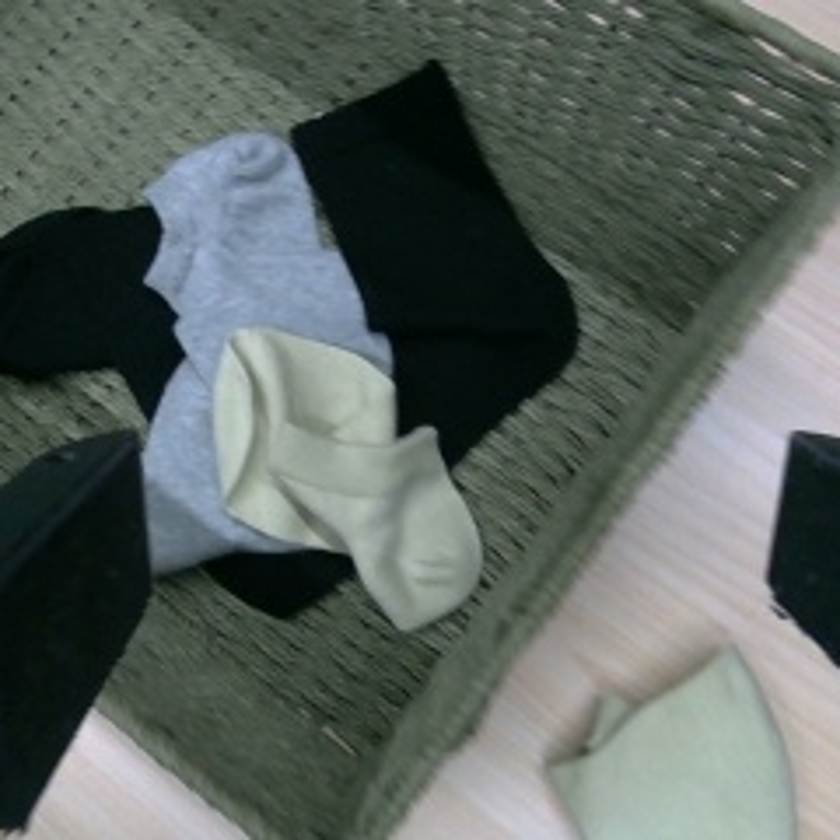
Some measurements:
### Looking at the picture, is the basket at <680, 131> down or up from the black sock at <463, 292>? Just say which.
Up.

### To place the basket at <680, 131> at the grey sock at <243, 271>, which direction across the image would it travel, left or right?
Left.

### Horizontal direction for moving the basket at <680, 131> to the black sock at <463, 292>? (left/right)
Left.

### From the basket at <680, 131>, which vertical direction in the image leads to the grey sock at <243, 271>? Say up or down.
Down.

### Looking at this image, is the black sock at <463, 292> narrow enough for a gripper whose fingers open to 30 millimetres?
No.

